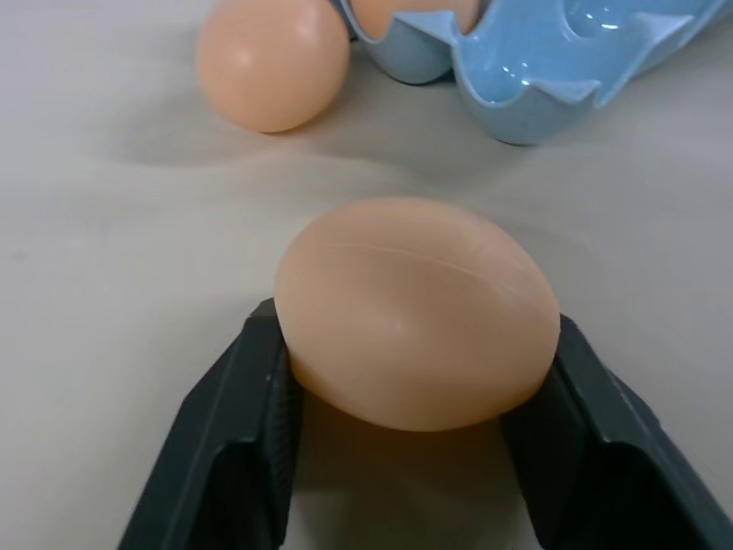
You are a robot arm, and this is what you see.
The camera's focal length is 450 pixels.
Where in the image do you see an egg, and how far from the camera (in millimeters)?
419,311, 67 mm
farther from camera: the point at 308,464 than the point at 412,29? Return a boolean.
false
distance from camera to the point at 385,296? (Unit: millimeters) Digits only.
67
